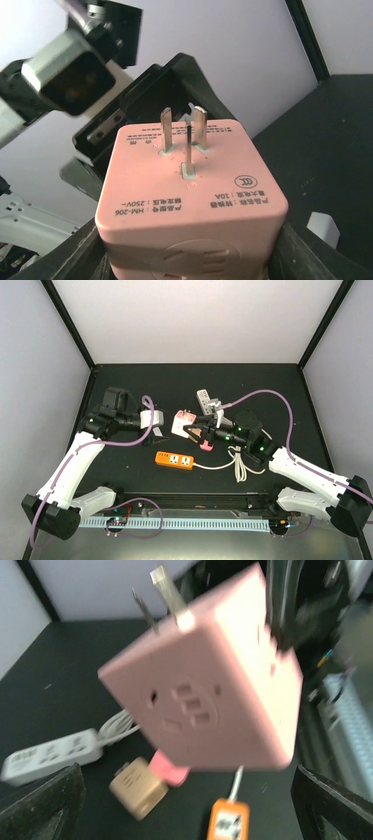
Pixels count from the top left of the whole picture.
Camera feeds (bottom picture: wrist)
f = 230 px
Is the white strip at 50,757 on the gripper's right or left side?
left
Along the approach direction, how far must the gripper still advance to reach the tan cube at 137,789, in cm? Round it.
17
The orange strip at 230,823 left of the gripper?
no
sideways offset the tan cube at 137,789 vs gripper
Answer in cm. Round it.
7 to the left
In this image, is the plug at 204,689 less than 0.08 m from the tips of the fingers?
yes
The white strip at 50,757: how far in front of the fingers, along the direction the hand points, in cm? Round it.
24
